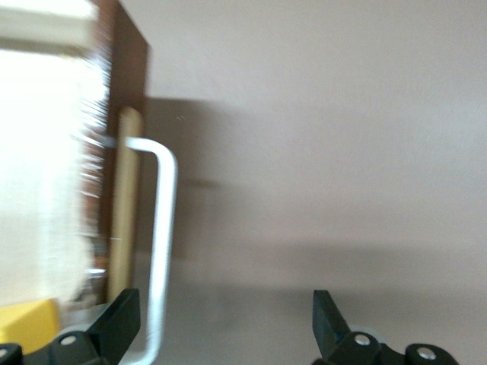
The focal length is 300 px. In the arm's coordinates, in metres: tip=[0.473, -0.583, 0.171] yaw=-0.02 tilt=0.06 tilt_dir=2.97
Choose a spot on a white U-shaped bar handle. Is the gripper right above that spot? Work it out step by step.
White U-shaped bar handle: pixel (166, 160)
Spot straight below the gripper: (246, 226)
Gap right in the picture ≈ -0.050 m
Gap up in the picture ≈ 0.077 m
Picture right, in the arm's axes = (cos(yaw), sin(yaw)) = (cos(-0.02), sin(-0.02)) = (1.000, -0.020)
Picture up, in the arm's axes = (-sin(yaw), cos(yaw)) = (0.020, 1.000)
Move = gap right × picture right + gap up × picture up = -0.050 × (1.000, -0.020) + 0.077 × (0.020, 1.000) = (-0.048, 0.078) m
New position = tip + move = (0.473, -0.583) + (-0.048, 0.078) = (0.425, -0.505) m
Length of the move = √((-0.048)² + 0.078²) = 0.092 m
Lined up (within 0.02 m)? 0.092 ≥ 0.02, so no
